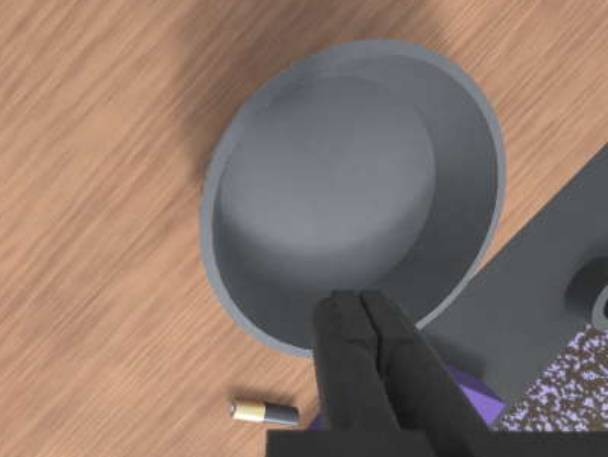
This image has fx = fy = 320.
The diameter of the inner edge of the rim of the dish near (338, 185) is 13 cm.
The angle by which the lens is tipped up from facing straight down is 29 deg.
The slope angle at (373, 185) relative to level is 0 deg.
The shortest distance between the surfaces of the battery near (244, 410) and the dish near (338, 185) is 7 cm.
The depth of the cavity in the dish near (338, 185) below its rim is 3 cm.
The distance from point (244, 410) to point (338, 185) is 14 cm.
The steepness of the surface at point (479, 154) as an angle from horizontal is 86 deg.
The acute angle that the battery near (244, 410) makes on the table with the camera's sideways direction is 29 deg.
